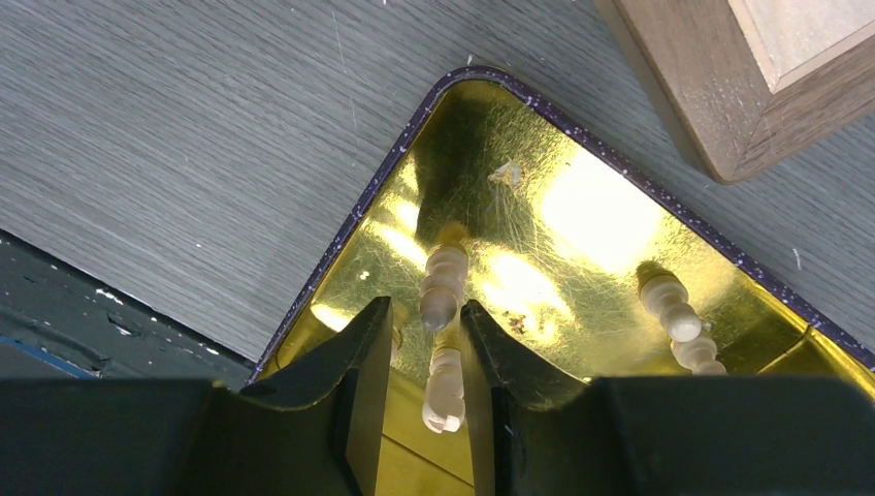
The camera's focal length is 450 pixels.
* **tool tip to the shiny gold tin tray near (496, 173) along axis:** 2 inches
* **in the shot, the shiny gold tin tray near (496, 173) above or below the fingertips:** above
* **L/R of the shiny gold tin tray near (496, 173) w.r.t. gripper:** right
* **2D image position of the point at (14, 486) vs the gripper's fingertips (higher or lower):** lower
